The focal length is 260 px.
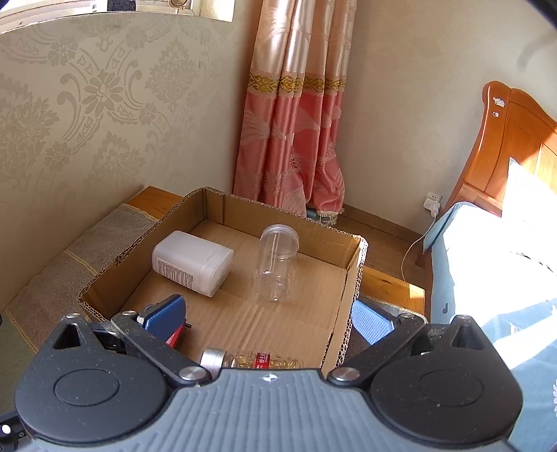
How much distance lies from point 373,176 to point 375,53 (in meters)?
0.64

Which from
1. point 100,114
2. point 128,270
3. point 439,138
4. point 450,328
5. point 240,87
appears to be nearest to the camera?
point 450,328

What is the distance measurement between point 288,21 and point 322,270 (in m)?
0.64

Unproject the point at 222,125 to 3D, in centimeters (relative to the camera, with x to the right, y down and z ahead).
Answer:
(-13.7, -33.2, 70.7)

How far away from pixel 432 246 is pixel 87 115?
1347 mm

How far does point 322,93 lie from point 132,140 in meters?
0.65

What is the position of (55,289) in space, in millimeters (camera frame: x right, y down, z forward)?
(-304, 73, 270)

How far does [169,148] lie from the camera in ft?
1.75

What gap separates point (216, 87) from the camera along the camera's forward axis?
586mm

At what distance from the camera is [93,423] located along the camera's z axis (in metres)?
0.03

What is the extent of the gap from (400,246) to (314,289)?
46.62 inches

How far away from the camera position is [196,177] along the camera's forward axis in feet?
2.28

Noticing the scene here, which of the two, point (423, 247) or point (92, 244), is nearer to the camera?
point (92, 244)

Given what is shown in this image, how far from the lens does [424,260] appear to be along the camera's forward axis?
1.14 meters

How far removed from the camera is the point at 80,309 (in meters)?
0.27

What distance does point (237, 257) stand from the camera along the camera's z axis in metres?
0.36

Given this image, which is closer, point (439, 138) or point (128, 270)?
point (128, 270)

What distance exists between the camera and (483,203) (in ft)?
2.87

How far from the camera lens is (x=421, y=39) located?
0.75 metres

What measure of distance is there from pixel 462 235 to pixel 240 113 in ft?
3.13

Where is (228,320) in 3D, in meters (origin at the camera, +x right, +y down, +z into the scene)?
(-0.047, 0.093, 0.284)

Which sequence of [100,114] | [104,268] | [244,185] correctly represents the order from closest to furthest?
[104,268] → [100,114] → [244,185]

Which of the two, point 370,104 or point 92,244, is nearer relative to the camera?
point 92,244
